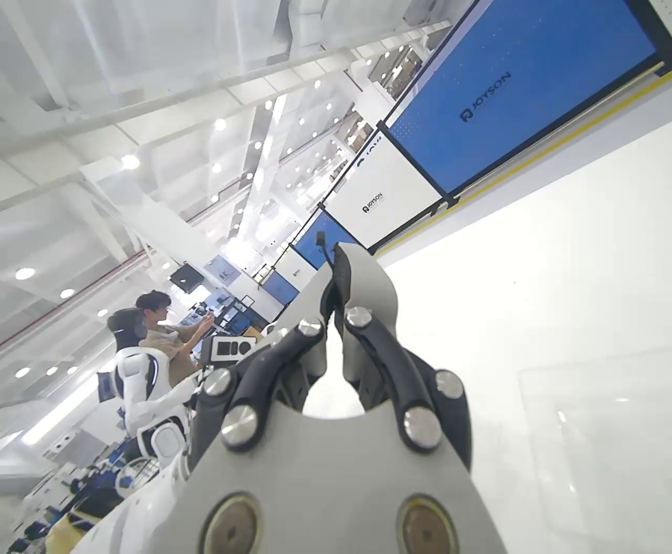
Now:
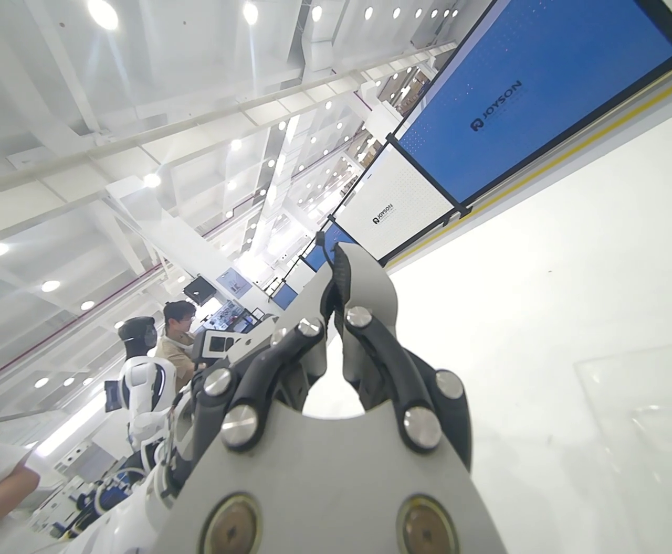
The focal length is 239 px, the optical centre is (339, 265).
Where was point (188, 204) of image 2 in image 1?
[170, 188]
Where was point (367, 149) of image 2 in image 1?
[357, 132]
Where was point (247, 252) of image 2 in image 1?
[234, 237]
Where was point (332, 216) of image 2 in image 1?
[321, 204]
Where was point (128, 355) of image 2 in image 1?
[119, 346]
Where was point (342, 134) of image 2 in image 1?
[331, 115]
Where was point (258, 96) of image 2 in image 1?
[243, 72]
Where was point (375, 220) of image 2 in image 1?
[364, 209]
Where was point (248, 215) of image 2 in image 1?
[235, 199]
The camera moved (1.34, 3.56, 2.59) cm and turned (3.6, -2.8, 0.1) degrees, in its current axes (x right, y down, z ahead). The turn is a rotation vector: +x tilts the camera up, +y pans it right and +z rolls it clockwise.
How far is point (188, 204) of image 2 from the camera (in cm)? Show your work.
Same point in image 1: (170, 188)
Lens distortion: small
With the camera's turn undone = (170, 188) rotated by (-3.6, 2.8, -0.1) degrees = (190, 207)
Parallax in y = 207 - 204 = 3 px, too small to triangulate
Depth by eye ≈ 504.9 cm
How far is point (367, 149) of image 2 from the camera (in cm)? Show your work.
Same point in image 1: (357, 132)
Lens distortion: small
With the camera's turn undone = (357, 132) rotated by (-3.6, 2.8, -0.1) degrees = (368, 150)
Parallax in x = 368 - 367 = 1 px, too small to triangulate
Depth by eye ≈ 680.8 cm
